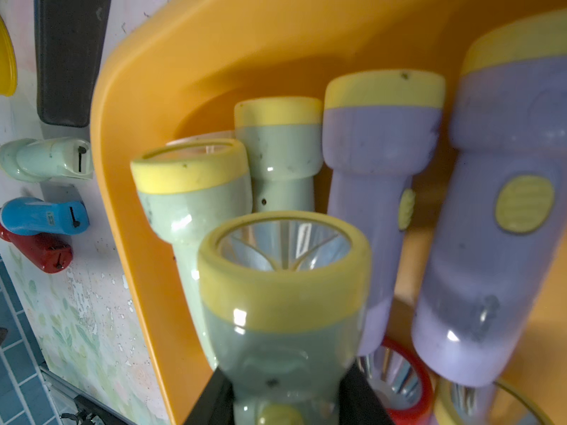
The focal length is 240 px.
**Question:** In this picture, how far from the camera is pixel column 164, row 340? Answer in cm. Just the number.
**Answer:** 14.9

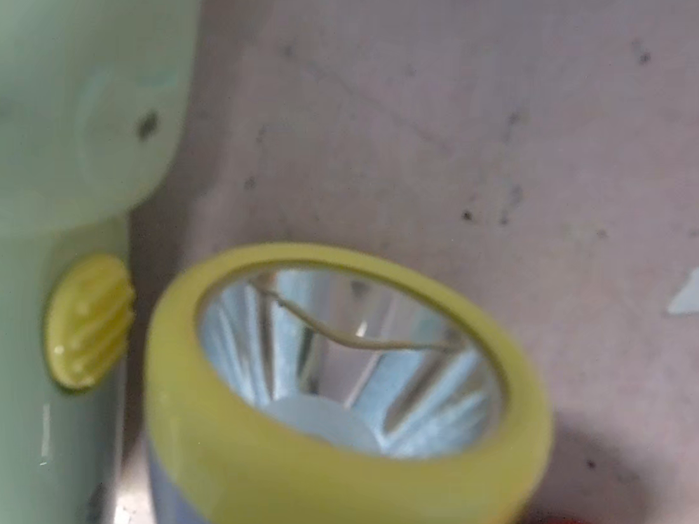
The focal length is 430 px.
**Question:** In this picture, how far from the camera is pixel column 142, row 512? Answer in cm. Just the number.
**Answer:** 9.9

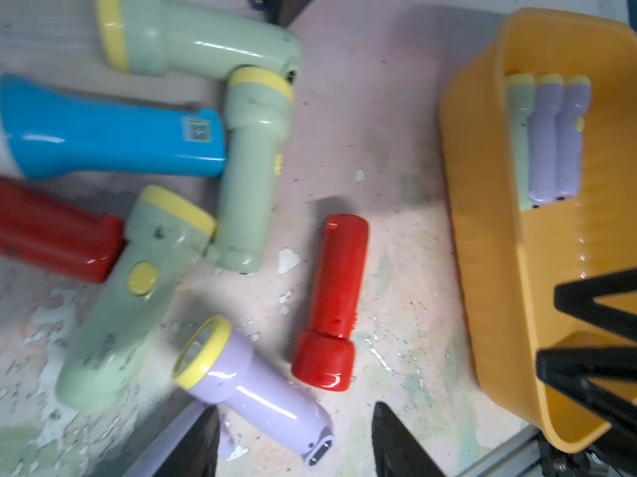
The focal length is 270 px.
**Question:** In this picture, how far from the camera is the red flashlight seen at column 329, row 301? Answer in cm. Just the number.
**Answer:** 19.3

